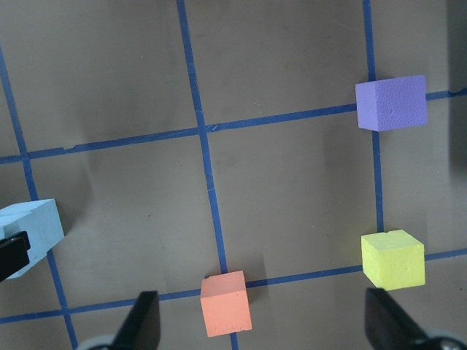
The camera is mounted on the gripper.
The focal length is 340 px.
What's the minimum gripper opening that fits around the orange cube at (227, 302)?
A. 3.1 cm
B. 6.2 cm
B
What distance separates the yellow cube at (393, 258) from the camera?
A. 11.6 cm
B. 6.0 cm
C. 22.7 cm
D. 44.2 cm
D
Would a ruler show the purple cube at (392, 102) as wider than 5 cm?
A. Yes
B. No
A
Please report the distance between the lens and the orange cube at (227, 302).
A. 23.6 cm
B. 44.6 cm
B
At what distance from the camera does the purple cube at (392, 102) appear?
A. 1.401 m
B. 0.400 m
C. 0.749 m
B
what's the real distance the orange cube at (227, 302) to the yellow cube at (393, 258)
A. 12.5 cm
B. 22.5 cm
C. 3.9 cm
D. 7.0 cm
B
